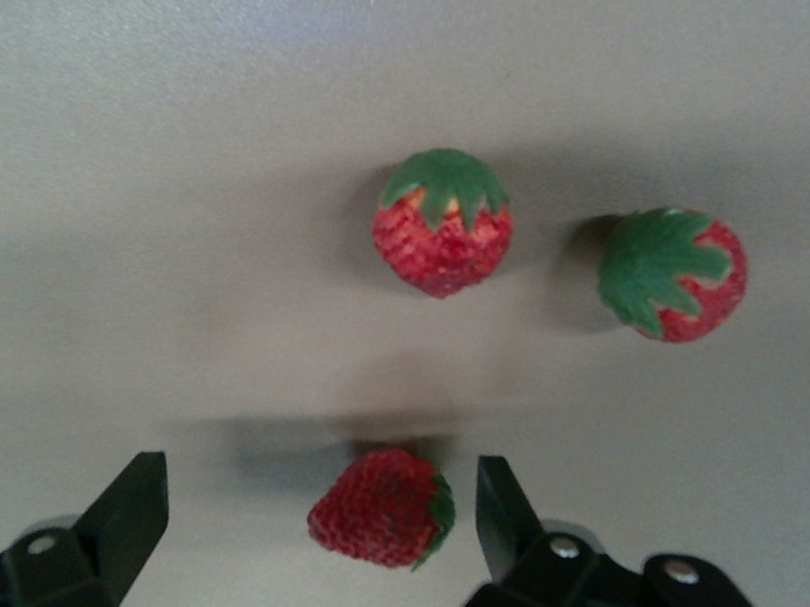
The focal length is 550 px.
### In this image, is the green leafy cap at (450, 173) less than 20 cm from the tips of the fingers? Write 1 for yes and 0 for no.
1

### I'm aiming for the strawberry at (443, 220): left or right from here?
right

### Q: Based on the wrist camera image, which vertical direction must the end effector shift to point directly at the strawberry at (443, 220)?
up

### So how far away from us is the strawberry at (443, 220) in this picture?
11.6 cm

